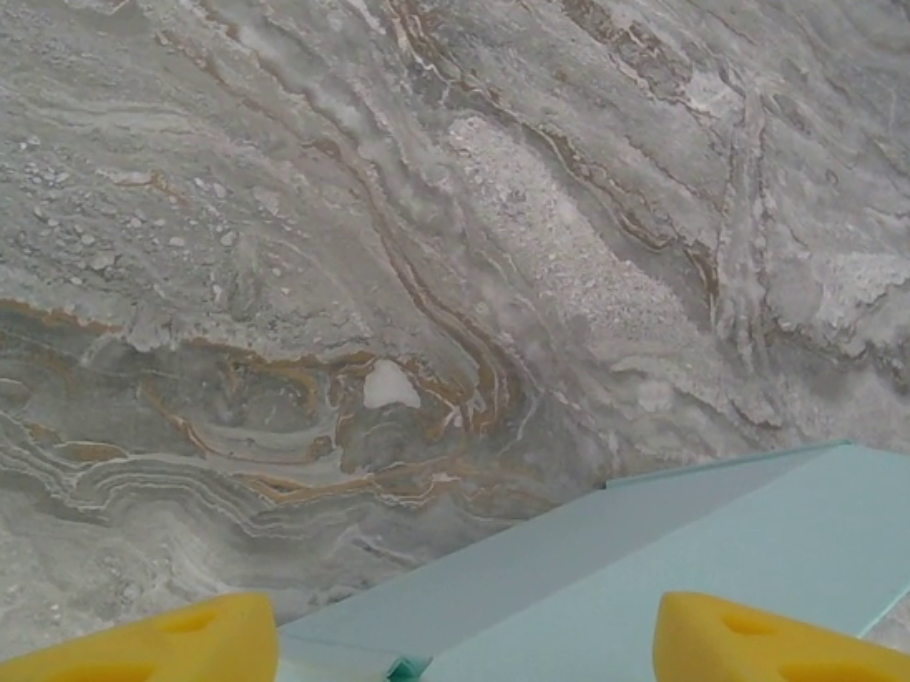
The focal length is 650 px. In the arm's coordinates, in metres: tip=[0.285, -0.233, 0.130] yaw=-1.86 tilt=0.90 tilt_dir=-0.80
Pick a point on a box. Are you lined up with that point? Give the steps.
Box: at (663, 566)
Spot straight below the gripper: (253, 610)
Gap right in the picture ≈ 0.052 m
Gap up in the picture ≈ 0.009 m
Picture right, in the arm's axes = (cos(yaw), sin(yaw)) = (cos(-1.86), sin(-1.86)) = (-0.285, -0.958)
Picture up, in the arm's axes = (-sin(yaw), cos(yaw)) = (0.958, -0.285)
Move = gap right · picture right + gap up · picture up = 0.052 · (-0.285, -0.958) + 0.009 · (0.958, -0.285) = (-0.006, -0.052) m
Target = tip + move = (0.285, -0.233) + (-0.006, -0.052) = (0.279, -0.285) m
Length of the move = √((-0.006)² + (-0.052)²) = 0.052 m
Lined up (within 0.02 m)? 0.052 ≥ 0.02, so no
